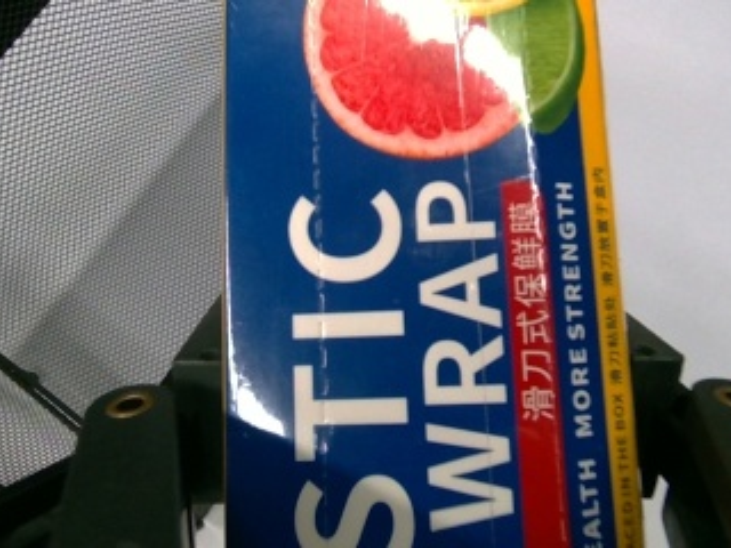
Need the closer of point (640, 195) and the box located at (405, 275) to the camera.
the box located at (405, 275)
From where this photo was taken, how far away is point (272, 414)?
approx. 6.8 cm
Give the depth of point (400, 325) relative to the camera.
approx. 6.8 cm
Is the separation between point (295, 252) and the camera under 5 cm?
no
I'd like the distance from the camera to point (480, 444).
approx. 6.6 cm
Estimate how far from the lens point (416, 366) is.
approx. 6.7 cm
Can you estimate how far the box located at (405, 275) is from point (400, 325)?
approx. 0.7 cm
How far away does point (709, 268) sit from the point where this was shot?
approx. 26.6 cm
